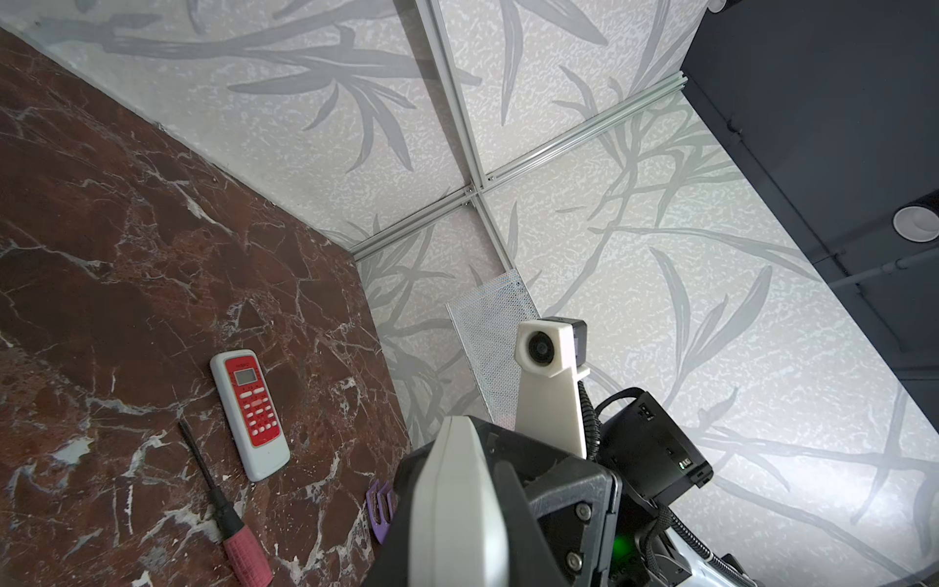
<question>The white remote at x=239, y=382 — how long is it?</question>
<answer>That's around 133 millimeters.</answer>
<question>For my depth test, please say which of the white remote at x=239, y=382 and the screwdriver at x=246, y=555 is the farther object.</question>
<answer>The white remote is the farther one.</answer>
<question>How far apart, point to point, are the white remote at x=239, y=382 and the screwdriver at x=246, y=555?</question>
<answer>The distance is about 154 millimeters.</answer>
